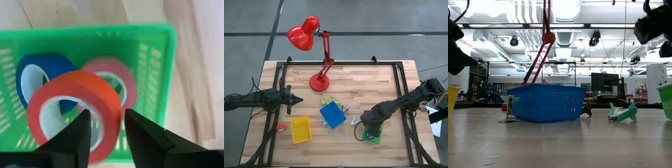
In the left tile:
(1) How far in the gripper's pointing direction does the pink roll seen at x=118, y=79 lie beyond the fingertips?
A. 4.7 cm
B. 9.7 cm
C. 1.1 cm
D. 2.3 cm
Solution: A
